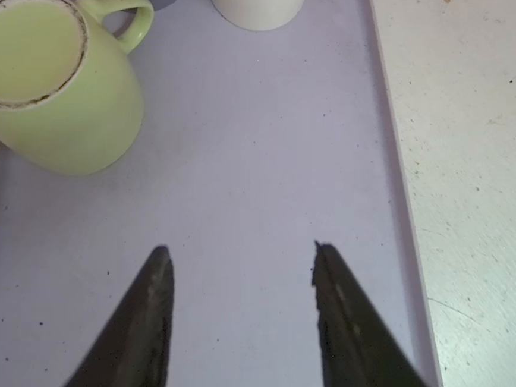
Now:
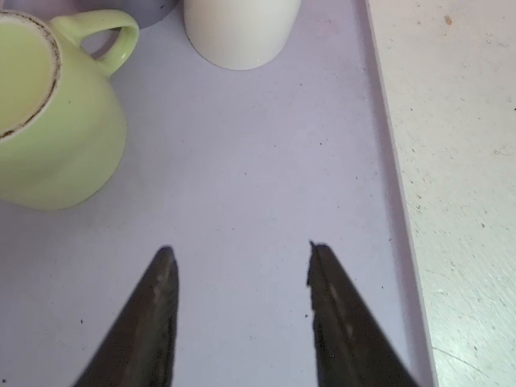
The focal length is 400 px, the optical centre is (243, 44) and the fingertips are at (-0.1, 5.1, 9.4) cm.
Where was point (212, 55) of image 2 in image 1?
[236, 17]
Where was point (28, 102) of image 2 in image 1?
[60, 70]
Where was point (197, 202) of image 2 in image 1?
[209, 169]
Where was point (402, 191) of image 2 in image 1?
[400, 158]
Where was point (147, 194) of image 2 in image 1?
[164, 161]
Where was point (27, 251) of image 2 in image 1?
[57, 211]
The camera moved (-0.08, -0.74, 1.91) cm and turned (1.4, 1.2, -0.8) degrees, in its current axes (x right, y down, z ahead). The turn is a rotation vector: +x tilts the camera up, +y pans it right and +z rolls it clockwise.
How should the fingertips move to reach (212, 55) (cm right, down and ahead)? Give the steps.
In image 1: (236, 17)
Lens distortion: small, but non-square pixels can throw off triangulation
Estimated depth ≈ 28.1 cm
Right of the camera = (x - centre x) * depth / focal length = (212 - 243) * 28.1 / 400 = -2.2 cm
Down from the camera = (y - centre y) * depth / focal length = (55 - 44) * 28.1 / 400 = 0.8 cm
From the fingertips = (right, down, depth) - fingertips = (-2.2, 0.8, 28.1) - (-0.1, 5.1, 9.4) = (-2.1, -4.3, 18.7) cm
Between the fingers? no
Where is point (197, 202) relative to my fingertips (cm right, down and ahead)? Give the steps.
In image 1: (209, 169)
Lens distortion: small
With the camera's turn undone = (209, 169) rotated by (-1.4, -1.2, 0.8) degrees = (198, 180)
Shift in y = 180 - 202 = -22 px
Pixels from centre = 180 - 44 = 136 px
Depth = (focal length * move down - pixels from centre * move ahead) / shift = (400 * (-0.74) - 136 * 1.91) / (-22) = (-296 - 259.76) / (-22) = -555.76 / (-22) = 25.3 cm
Right of the camera ≈ -2.9 cm
Down from the camera ≈ 9.4 cm
From the fingertips = (right, down, depth) - fingertips = (-2.9, 9.4, 25.3) - (-0.1, 5.1, 9.4) = (-2.8, 4.3, 15.9) cm
Between the fingers? no
